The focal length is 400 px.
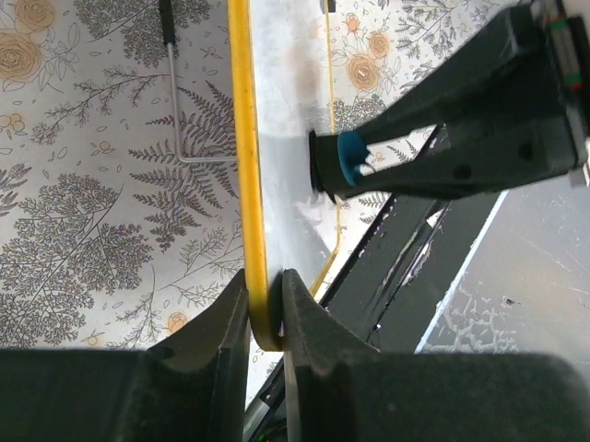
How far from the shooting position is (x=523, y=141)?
169 mm

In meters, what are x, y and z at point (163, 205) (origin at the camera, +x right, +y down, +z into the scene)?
(-0.112, -0.013, 0.332)

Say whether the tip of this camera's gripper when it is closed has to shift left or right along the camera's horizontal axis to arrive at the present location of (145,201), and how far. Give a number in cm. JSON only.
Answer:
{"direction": "left", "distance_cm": 11.5}

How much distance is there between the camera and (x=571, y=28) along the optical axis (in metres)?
0.165

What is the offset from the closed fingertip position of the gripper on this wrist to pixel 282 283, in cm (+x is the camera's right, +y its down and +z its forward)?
(0.7, -0.1, -2.4)

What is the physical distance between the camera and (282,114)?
6.23 inches

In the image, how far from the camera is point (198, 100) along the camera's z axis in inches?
13.83

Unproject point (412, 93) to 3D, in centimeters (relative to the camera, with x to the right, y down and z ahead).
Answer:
(6.1, -6.7, 21.2)

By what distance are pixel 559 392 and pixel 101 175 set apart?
335 mm

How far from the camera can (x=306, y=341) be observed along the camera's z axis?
0.080m

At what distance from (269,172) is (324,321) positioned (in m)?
0.055

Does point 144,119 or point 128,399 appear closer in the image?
point 128,399

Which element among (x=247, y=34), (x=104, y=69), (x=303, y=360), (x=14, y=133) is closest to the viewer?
(x=303, y=360)

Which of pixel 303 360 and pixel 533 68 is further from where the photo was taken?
pixel 533 68

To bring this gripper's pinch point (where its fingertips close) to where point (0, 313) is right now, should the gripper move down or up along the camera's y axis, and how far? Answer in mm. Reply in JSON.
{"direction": "down", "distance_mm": 47}

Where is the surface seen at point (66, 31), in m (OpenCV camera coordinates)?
(-0.184, -0.153, 0.308)

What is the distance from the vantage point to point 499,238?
19.84 inches

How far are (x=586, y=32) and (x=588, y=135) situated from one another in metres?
0.040

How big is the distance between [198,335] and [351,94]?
38.5 cm

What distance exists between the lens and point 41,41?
0.982 ft

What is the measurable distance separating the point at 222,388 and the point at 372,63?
1.438 ft

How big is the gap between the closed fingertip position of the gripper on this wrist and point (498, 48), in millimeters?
138

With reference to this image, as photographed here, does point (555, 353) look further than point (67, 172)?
Yes

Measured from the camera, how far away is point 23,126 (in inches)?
11.42

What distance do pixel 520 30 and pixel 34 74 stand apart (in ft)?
1.061

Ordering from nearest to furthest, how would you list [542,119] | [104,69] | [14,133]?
[542,119] < [14,133] < [104,69]

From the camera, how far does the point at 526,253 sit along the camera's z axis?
0.524 m
